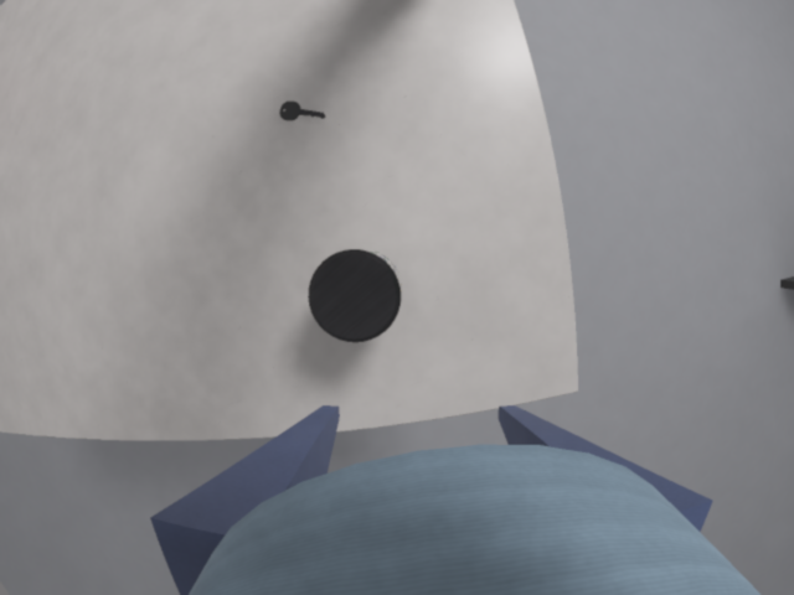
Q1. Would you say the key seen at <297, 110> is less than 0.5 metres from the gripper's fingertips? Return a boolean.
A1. true

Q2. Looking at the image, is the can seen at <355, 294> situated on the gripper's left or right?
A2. left

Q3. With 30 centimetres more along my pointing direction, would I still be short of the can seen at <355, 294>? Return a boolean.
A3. false

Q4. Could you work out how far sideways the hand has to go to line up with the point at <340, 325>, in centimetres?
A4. left 5.3 centimetres

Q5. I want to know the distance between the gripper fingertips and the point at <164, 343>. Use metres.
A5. 0.398 metres

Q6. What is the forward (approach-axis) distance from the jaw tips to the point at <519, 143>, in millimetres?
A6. 261 millimetres

